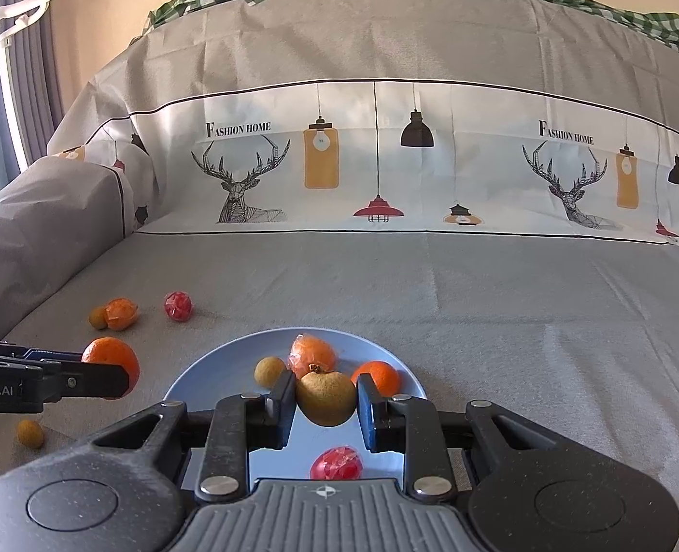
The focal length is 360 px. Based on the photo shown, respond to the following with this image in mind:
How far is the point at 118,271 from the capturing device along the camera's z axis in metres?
0.463

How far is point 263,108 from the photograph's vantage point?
59.5 centimetres

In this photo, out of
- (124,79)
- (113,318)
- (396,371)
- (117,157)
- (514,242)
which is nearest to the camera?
(396,371)

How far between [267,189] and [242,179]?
0.056 m

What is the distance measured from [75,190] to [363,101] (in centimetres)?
48.9

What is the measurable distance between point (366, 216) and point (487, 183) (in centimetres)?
22.7

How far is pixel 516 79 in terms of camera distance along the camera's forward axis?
1.720 feet

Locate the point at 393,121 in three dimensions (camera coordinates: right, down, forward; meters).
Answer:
(0.093, -0.264, 0.576)

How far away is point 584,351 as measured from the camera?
296 millimetres

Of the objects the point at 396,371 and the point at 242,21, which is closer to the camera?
the point at 396,371

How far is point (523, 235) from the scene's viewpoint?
0.502m

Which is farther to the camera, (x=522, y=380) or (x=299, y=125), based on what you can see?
(x=299, y=125)

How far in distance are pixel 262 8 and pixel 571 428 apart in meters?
0.767

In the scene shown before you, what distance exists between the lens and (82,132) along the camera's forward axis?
1.974 ft

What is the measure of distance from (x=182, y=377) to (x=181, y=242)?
332 mm

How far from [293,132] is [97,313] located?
437 mm

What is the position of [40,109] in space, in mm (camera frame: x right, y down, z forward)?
(-855, -502, 697)

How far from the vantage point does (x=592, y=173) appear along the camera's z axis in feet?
1.795

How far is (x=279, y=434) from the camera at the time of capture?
9.5 centimetres

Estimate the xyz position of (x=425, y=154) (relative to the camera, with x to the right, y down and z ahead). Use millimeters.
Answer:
(147, -207, 585)

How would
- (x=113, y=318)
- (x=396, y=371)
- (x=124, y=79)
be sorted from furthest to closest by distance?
(x=124, y=79) > (x=113, y=318) > (x=396, y=371)

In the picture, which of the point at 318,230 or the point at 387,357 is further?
the point at 318,230

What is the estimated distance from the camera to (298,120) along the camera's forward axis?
0.595 metres
